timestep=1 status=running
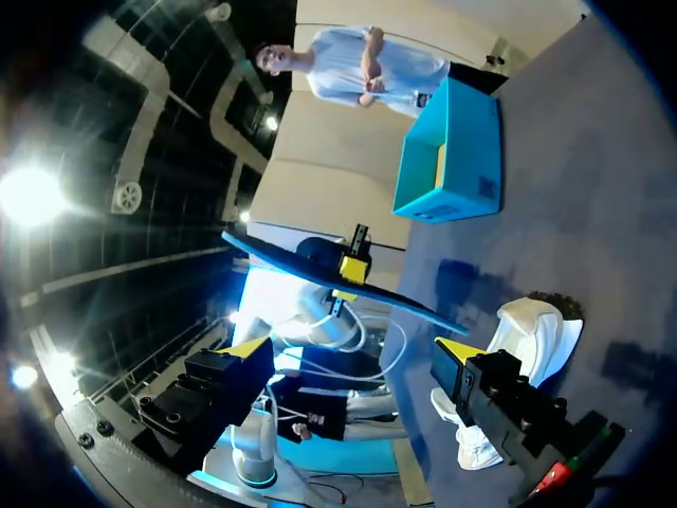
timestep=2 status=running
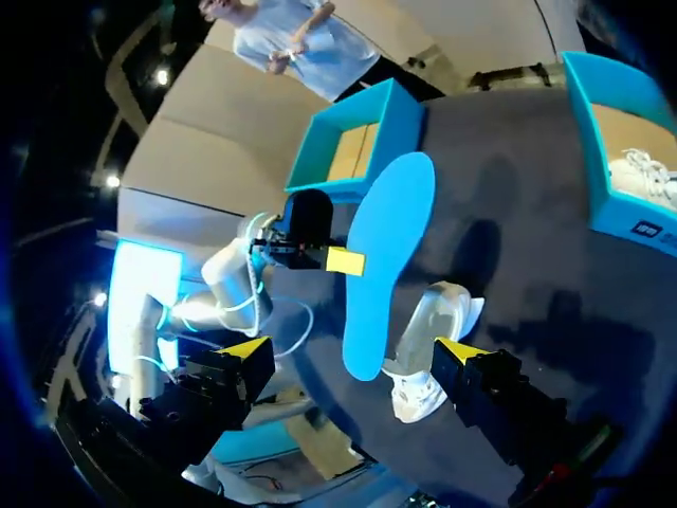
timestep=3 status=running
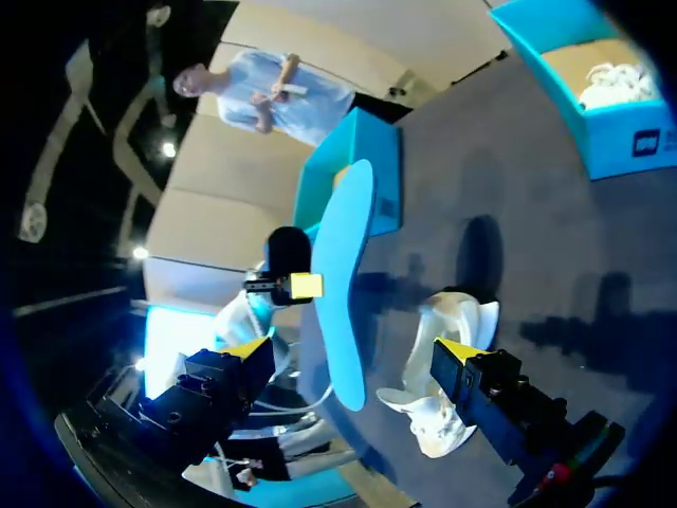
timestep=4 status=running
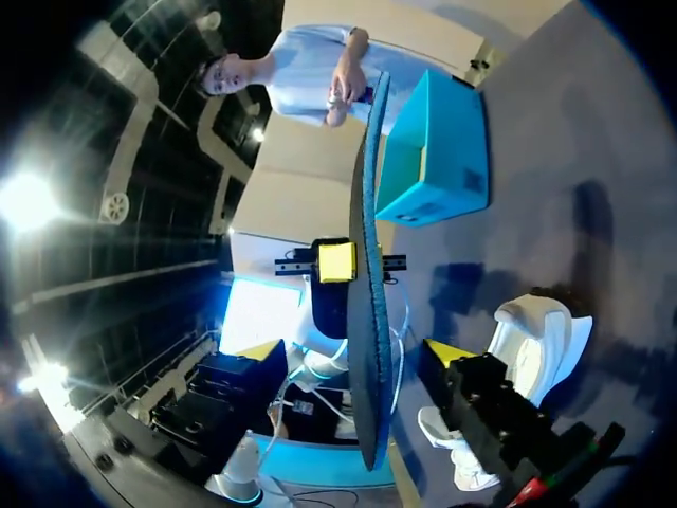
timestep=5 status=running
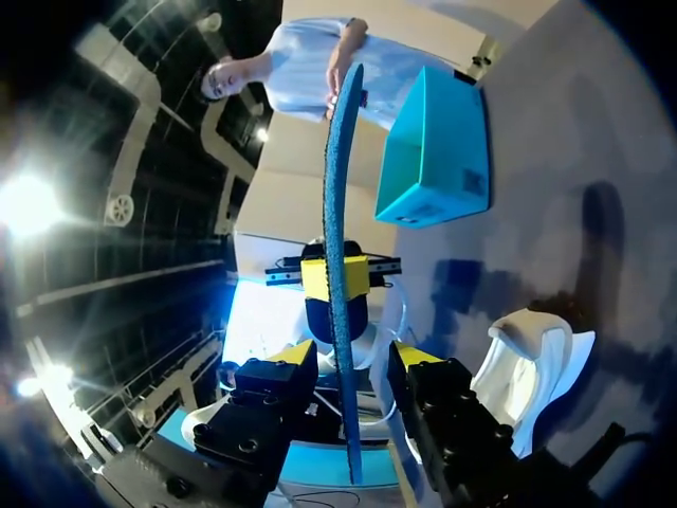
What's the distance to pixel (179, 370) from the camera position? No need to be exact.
3.4 m
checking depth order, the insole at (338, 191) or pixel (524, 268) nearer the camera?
the insole at (338, 191)
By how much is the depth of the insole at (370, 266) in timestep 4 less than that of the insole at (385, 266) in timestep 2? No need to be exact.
0.1 m
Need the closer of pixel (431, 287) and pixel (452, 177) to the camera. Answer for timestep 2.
pixel (431, 287)
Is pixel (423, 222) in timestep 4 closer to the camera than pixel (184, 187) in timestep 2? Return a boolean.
true
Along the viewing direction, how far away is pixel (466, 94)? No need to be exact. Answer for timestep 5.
0.3 m
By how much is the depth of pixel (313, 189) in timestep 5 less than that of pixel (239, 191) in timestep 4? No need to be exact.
2.7 m
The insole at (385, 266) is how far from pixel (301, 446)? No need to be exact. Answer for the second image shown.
2.7 m
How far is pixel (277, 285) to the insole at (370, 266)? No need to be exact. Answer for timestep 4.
2.0 m
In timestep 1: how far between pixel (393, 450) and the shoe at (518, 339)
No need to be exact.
2.8 m
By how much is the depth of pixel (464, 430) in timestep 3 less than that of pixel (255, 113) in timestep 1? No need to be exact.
3.5 m
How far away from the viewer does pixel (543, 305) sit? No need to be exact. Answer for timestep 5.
0.2 m
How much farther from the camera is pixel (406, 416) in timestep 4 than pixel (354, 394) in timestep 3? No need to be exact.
0.3 m
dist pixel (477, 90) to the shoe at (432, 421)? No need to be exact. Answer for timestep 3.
0.6 m
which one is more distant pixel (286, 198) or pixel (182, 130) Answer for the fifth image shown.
pixel (182, 130)
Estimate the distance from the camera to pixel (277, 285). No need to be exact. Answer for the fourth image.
1.9 m
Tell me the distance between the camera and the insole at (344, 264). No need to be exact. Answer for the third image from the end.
0.2 m
